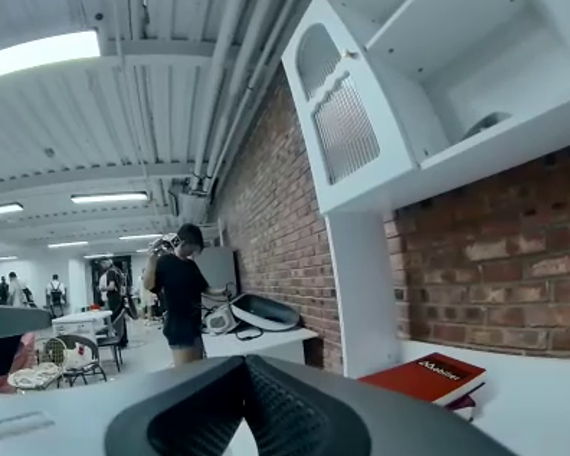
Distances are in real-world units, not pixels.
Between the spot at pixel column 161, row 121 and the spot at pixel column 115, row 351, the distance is 2.9 meters.
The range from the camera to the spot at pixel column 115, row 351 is 2.0 meters.
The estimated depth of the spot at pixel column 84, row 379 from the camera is 1.3 meters.
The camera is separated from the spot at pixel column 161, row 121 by 2.0 meters.
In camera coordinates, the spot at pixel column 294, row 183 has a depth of 1.3 meters.
